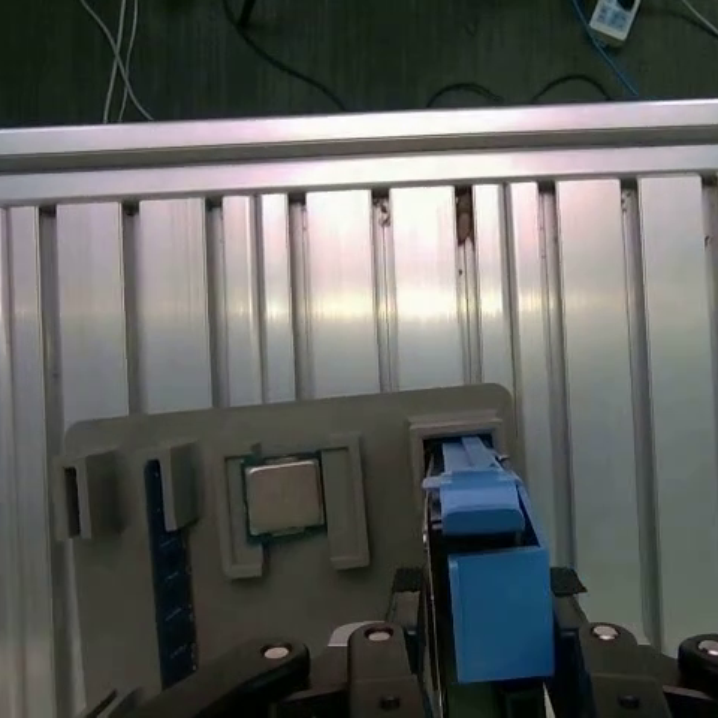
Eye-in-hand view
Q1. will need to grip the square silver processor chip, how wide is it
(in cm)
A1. ~3.2 cm

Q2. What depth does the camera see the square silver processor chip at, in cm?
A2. ~26.1 cm

